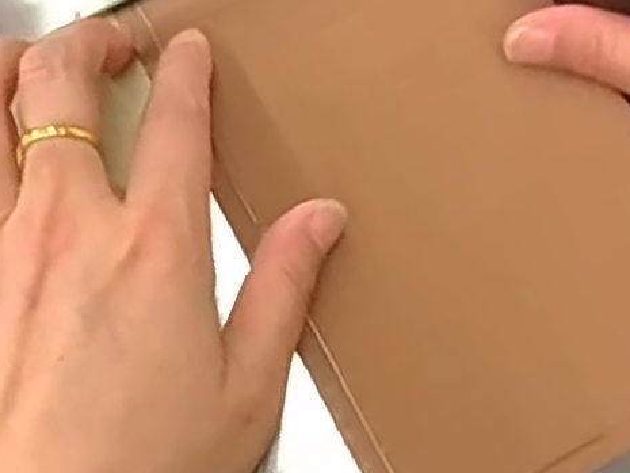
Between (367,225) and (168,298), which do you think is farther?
(367,225)

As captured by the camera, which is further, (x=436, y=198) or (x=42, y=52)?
(x=436, y=198)

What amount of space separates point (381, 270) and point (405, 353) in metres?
0.02

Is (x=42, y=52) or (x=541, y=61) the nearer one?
(x=42, y=52)

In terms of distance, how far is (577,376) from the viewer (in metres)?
0.26

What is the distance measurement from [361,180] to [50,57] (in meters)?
0.09

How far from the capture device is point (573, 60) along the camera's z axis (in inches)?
10.99

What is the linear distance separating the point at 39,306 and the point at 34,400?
0.070 feet

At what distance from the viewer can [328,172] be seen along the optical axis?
279mm

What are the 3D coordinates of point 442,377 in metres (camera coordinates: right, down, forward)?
(0.033, 0.037, 0.265)

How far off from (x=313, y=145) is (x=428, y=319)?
58 millimetres

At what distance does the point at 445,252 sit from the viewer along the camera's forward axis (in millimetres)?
274

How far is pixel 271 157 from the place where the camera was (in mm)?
282

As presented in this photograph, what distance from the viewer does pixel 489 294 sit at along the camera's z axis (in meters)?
0.27

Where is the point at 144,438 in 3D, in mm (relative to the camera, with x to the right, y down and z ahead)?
(-36, 42, 211)

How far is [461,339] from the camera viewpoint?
0.27 m

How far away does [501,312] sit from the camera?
270 mm

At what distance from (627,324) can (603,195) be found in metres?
0.04

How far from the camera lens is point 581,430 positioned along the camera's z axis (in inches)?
10.19

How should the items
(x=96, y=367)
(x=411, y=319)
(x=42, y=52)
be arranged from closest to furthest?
(x=96, y=367) < (x=42, y=52) < (x=411, y=319)

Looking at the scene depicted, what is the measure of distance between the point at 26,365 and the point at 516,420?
0.12 meters

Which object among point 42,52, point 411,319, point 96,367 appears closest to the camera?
point 96,367

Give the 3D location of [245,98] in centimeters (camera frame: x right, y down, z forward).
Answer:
(-2.0, -4.0, 28.8)
